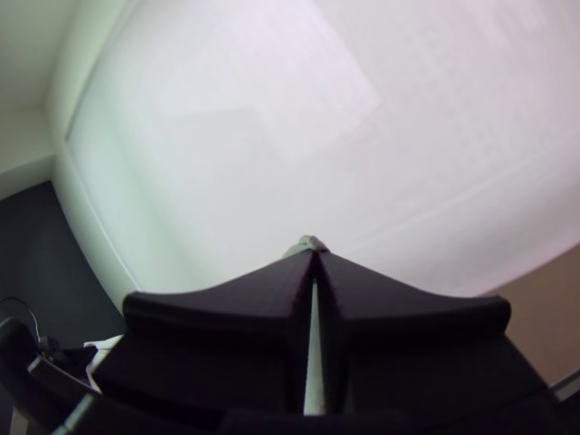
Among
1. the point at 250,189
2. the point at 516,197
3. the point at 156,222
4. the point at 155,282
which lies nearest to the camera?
the point at 516,197

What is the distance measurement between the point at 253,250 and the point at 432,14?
2.327 ft

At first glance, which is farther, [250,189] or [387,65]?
[250,189]

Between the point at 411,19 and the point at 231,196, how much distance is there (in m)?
0.593

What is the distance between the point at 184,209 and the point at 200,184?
0.122 m

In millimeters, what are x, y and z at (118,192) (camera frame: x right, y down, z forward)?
(-687, -79, 947)

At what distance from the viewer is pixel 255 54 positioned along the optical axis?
0.537m

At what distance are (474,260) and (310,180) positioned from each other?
0.419 meters

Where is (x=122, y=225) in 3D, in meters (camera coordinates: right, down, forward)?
(-0.711, 0.056, 1.018)

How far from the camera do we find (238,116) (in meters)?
0.615

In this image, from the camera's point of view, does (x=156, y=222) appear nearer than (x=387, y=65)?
No

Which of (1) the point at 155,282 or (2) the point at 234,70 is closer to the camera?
(2) the point at 234,70

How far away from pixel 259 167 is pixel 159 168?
369mm

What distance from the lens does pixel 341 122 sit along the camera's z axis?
1.738 ft

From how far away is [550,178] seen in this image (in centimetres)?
38.4

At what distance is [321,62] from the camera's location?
494mm

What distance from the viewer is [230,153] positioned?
0.663m

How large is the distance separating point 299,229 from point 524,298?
0.543 m

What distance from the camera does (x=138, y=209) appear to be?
916 millimetres

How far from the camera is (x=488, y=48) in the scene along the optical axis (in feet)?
1.150

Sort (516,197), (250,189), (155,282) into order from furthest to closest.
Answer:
1. (155,282)
2. (250,189)
3. (516,197)

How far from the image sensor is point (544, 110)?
0.345 m

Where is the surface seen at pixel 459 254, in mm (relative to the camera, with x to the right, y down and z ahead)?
(370, 94, 528)
